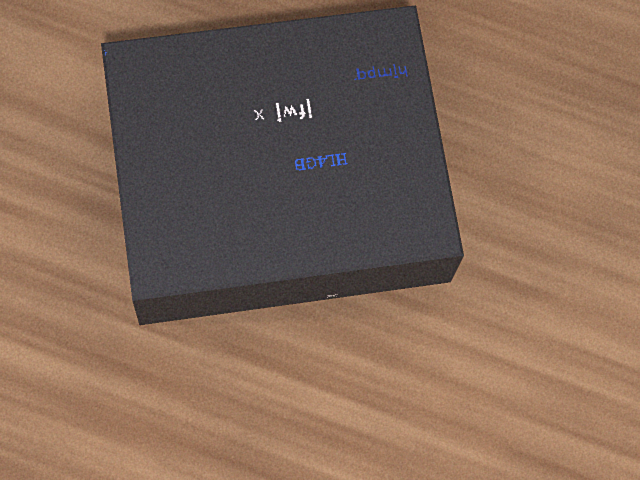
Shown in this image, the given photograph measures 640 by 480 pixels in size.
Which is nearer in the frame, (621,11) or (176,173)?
(176,173)

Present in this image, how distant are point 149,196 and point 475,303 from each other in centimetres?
9.5

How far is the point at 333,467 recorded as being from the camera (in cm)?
38.6

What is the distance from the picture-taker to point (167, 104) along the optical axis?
1.264 feet

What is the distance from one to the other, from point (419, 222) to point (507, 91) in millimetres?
63

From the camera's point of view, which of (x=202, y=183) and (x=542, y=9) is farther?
(x=542, y=9)

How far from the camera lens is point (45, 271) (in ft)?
1.307

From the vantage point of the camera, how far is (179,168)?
1.247 ft

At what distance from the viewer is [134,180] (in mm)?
378

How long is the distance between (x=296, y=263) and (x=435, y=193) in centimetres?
4.1

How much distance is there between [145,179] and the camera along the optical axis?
1.242 ft

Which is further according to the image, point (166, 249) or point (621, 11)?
point (621, 11)

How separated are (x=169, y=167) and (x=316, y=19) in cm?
5.8

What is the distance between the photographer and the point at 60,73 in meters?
0.416

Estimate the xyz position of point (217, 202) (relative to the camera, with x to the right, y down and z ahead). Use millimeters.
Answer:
(-27, -10, 378)

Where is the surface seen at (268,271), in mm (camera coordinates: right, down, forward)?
(-13, 8, 373)

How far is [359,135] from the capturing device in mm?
385
